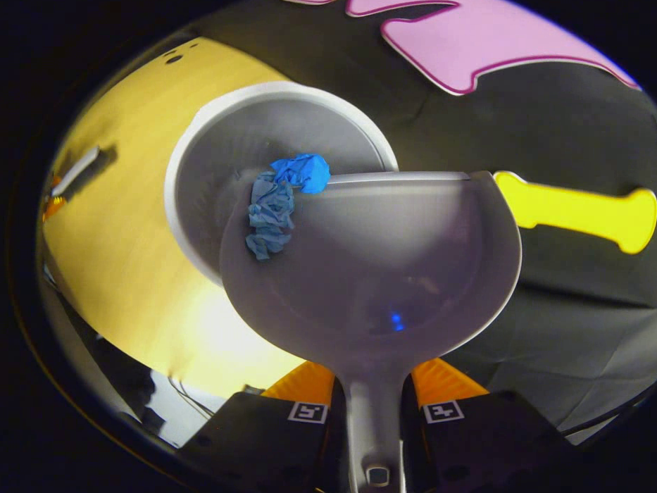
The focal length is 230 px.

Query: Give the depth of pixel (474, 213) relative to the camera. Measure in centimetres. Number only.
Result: 15.1
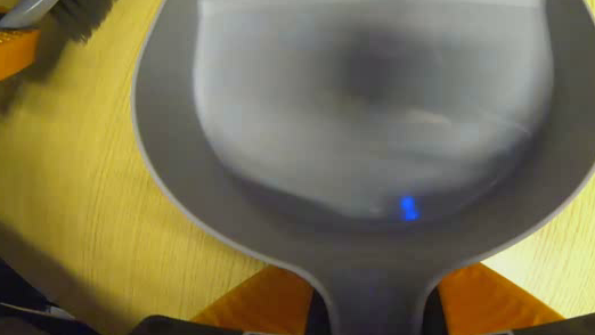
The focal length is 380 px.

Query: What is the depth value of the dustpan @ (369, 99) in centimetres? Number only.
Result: 15.6
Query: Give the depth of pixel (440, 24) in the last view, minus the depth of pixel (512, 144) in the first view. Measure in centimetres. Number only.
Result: -4.0
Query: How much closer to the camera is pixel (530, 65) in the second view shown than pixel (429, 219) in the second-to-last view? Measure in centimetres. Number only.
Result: 2.6
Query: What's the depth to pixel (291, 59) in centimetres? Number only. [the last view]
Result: 16.2
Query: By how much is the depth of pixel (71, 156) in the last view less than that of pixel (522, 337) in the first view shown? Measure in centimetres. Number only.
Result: 20.3
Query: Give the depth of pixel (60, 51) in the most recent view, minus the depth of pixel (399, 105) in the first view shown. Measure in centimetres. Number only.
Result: -3.8
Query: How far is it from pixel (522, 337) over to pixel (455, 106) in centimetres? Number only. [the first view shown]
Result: 67.6
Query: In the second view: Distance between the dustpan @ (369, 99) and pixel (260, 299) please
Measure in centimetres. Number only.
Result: 10.4
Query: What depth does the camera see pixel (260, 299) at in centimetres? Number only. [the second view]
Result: 11.3
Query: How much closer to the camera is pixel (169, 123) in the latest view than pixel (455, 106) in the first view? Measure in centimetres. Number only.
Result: 4.2
